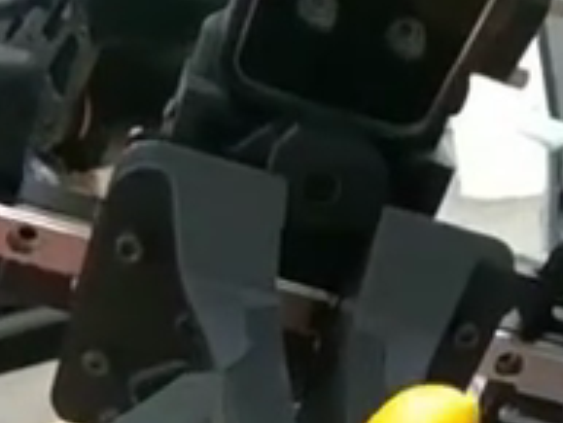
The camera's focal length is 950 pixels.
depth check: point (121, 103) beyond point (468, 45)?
Yes.

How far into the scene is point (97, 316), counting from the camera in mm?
The distance between the lens and point (97, 316) is 180mm.

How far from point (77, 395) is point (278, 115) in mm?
The direct distance between point (278, 115) and point (77, 395) works out to 70mm.

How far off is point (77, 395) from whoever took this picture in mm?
Point (77, 395) appears at a camera distance of 183mm.

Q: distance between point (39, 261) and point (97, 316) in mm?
Point (39, 261) and point (97, 316) are 16mm apart.

